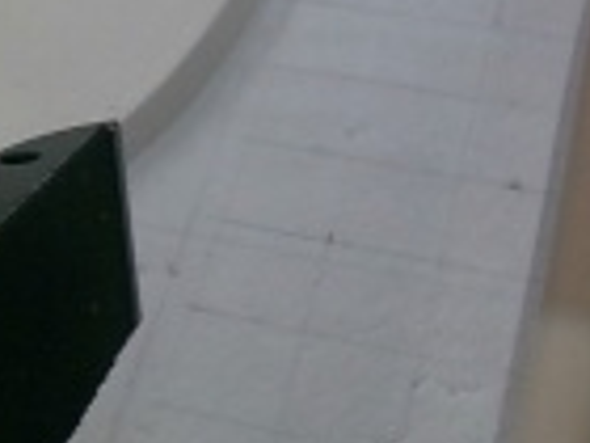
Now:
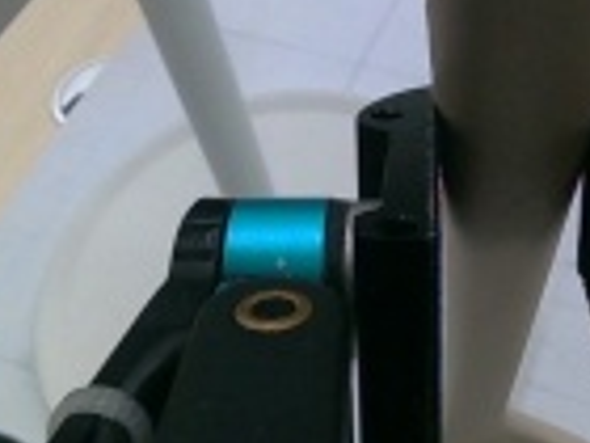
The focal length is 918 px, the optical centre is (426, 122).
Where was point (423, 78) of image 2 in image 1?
out of view
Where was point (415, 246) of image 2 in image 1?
on the gripper
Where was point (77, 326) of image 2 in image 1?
out of view
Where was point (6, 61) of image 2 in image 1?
out of view
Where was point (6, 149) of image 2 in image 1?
out of view
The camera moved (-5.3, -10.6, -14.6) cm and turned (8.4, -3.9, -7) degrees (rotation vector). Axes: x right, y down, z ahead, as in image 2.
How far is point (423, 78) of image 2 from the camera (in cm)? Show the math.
In image 1: out of view, so can't triangulate
Depth ≈ 47.4 cm
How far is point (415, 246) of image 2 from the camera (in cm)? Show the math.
In image 1: it moves with the camera, so can't triangulate
Depth ≈ 7.7 cm
